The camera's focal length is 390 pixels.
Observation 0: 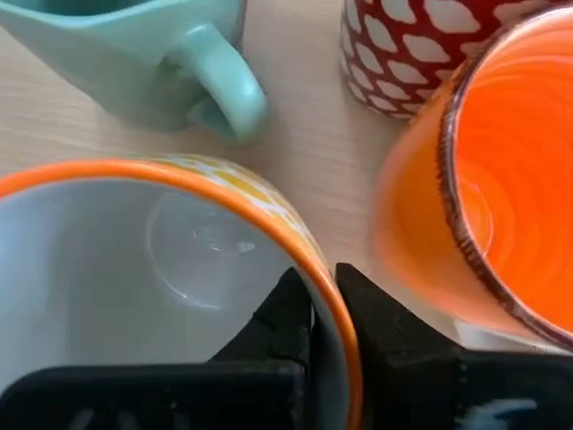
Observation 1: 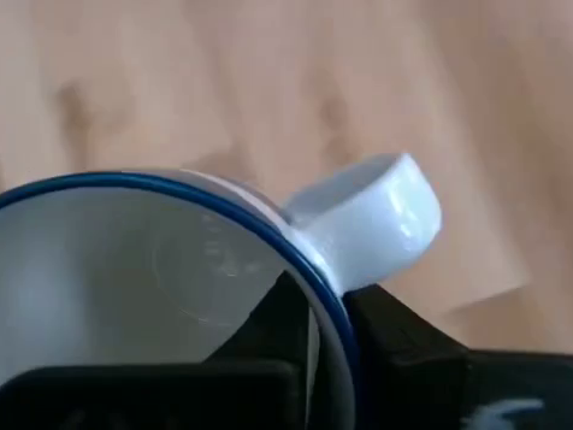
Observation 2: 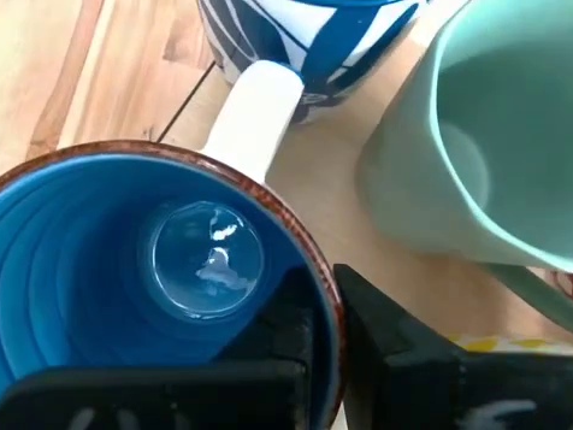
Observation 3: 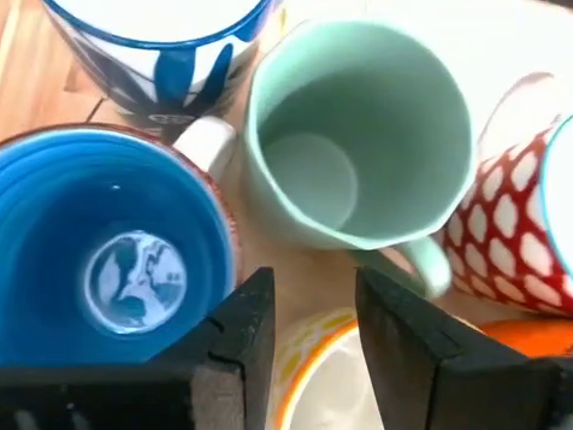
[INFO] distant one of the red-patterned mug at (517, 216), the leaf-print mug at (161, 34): the red-patterned mug
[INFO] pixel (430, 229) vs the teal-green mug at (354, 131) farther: the teal-green mug at (354, 131)
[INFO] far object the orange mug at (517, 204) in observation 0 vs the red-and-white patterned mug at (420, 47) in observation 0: the orange mug
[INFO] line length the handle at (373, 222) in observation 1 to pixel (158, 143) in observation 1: 13.5 cm
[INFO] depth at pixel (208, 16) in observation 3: 12.6 cm
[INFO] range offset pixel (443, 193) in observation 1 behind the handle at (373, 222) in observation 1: 7.5 cm
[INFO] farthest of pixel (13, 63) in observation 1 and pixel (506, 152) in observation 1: pixel (13, 63) in observation 1
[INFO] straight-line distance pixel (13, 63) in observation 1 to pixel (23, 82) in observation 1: 1.3 cm
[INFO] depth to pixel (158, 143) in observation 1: 19.2 cm
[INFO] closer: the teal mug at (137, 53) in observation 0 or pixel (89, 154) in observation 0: the teal mug at (137, 53) in observation 0
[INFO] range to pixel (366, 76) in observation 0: 16.9 cm
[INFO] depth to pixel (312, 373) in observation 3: 11.3 cm
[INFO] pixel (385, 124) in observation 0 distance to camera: 20.0 cm
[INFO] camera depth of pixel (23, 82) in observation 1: 20.7 cm
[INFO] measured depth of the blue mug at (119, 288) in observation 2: 13.3 cm
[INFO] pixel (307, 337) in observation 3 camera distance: 12.8 cm
